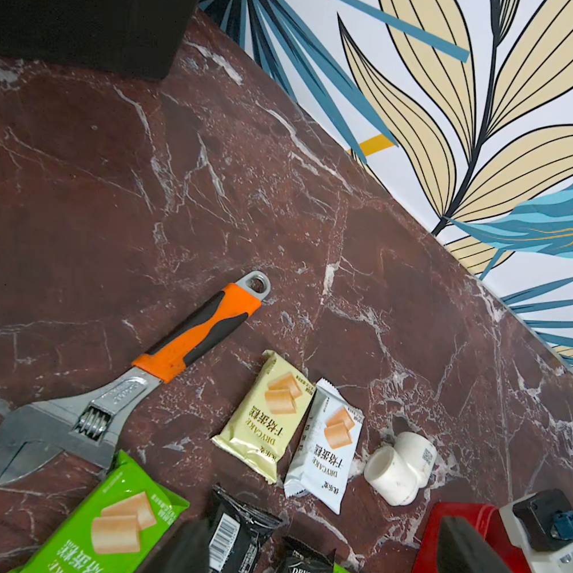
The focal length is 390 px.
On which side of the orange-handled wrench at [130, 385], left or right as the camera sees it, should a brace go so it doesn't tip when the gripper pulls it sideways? right
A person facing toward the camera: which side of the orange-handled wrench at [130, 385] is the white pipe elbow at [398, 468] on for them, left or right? left
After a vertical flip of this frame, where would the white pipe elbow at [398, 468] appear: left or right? right
